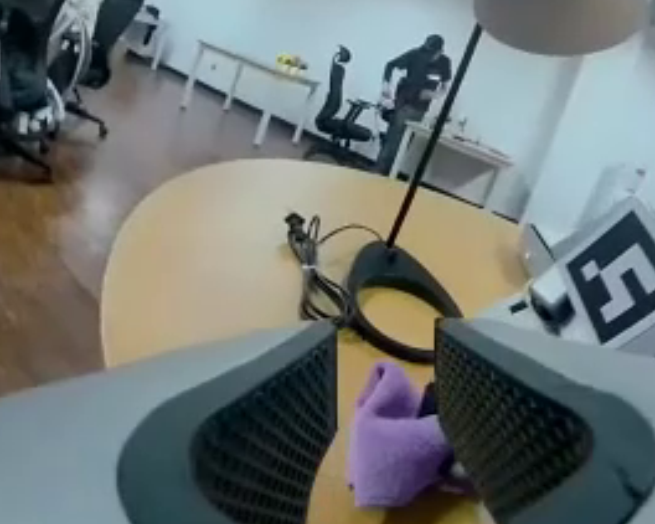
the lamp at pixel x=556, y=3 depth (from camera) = 0.7 ft.
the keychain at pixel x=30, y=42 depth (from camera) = Keychain not found.
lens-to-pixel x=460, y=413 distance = 0.4 ft.
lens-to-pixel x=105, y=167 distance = 6.6 ft.
